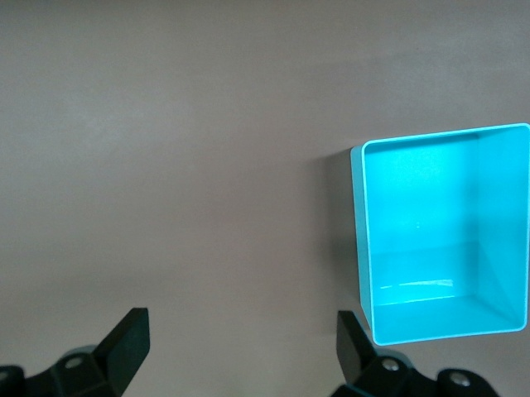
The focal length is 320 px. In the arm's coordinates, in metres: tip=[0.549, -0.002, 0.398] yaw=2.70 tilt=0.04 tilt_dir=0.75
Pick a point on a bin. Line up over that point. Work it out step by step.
Bin: pixel (363, 248)
Where the gripper would land: (261, 199)
Gap right in the picture ~ 0.169 m
Gap up in the picture ~ -0.077 m
Picture right, in the arm's axes = (cos(yaw), sin(yaw)) = (cos(2.70), sin(2.70)) = (-0.904, 0.427)
Picture up, in the arm's axes = (-sin(yaw), cos(yaw)) = (-0.427, -0.904)
Move = gap right * picture right + gap up * picture up = 0.169 * (-0.904, 0.427) + (-0.077) * (-0.427, -0.904) = (-0.120, 0.142) m
Target = tip + move = (0.549, -0.002) + (-0.120, 0.142) = (0.429, 0.140) m
Distance to move = sqrt((-0.120)**2 + 0.142**2) = 0.186 m
Already lined up (within 0.02 m)? 0.186 >= 0.02, so no
